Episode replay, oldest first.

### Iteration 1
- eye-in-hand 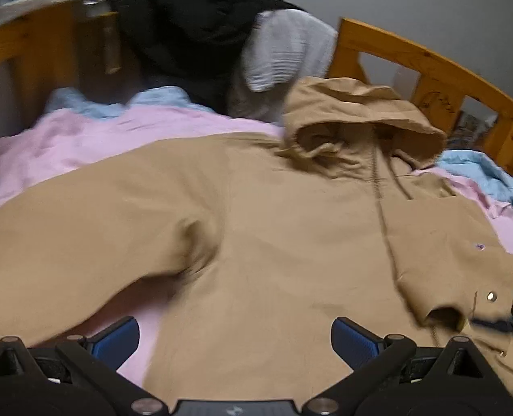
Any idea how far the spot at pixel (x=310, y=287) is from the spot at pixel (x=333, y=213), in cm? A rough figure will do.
They're about 12 cm apart.
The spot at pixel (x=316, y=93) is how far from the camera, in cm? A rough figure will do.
Maybe 41 cm.
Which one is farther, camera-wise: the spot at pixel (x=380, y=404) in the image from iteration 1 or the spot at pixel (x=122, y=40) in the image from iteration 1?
The spot at pixel (x=122, y=40) in the image from iteration 1 is further away.
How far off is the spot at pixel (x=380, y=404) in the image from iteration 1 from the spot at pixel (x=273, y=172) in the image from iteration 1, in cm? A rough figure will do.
Somewhere around 35 cm.

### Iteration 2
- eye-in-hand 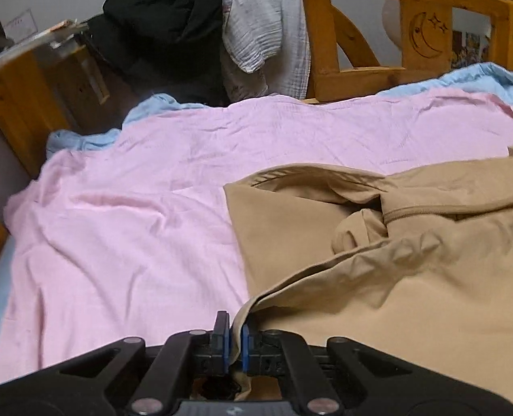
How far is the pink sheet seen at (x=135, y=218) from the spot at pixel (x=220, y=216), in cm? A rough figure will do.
About 9 cm, straight-line.
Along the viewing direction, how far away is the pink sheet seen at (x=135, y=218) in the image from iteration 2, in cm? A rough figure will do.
I'd estimate 29 cm.
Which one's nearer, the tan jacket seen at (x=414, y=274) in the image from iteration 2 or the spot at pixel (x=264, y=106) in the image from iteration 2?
Closer: the tan jacket seen at (x=414, y=274) in the image from iteration 2

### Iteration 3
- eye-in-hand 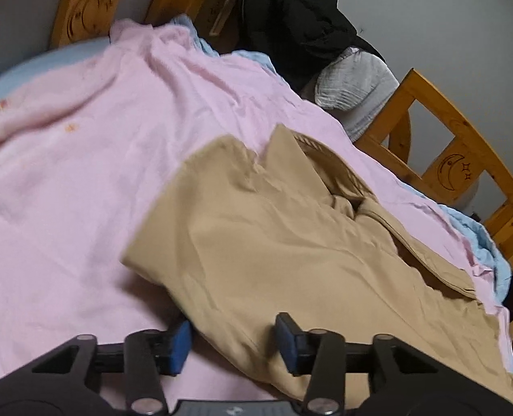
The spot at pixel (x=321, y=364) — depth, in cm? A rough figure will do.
It's 7 cm away.
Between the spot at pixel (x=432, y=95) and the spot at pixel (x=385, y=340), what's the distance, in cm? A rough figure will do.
It's about 67 cm.
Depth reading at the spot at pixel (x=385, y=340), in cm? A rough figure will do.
That's 9 cm.
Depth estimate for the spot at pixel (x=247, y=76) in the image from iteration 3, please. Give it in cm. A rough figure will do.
Its depth is about 49 cm.
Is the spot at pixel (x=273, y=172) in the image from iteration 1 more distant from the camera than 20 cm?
yes
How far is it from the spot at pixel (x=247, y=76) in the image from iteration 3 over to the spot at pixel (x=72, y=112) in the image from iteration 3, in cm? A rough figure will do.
My estimate is 32 cm.
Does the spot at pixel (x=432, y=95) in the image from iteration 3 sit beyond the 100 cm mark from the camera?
no
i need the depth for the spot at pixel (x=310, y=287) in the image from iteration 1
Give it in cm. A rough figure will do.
28 cm or so.
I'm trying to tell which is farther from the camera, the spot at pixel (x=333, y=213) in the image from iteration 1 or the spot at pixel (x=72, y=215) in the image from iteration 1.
That's the spot at pixel (x=333, y=213) in the image from iteration 1.
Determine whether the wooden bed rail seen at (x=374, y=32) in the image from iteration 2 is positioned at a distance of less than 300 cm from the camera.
yes
